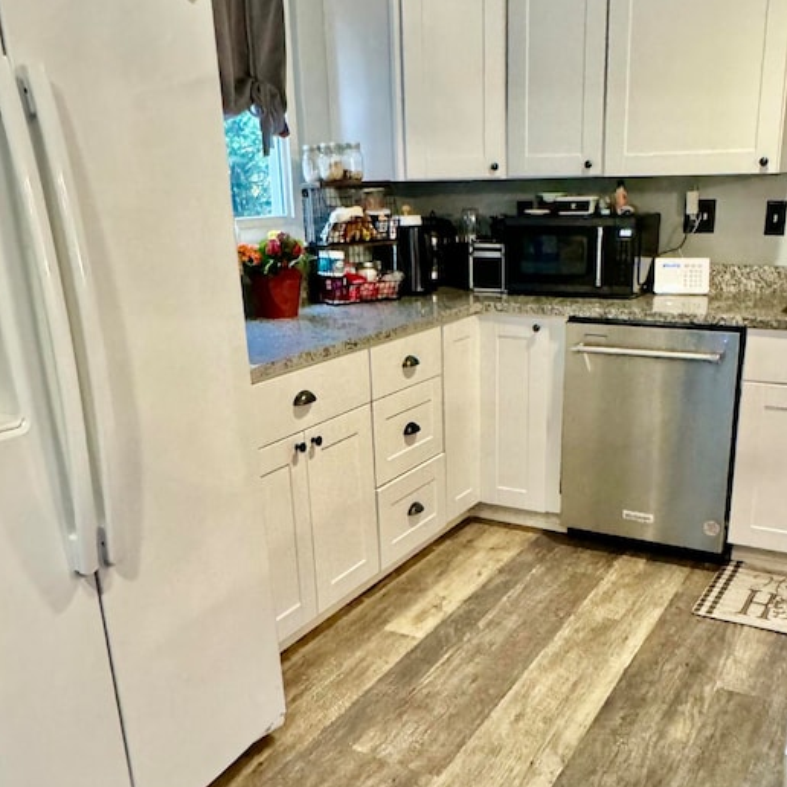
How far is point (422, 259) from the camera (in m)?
3.457
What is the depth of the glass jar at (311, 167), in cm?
334.4
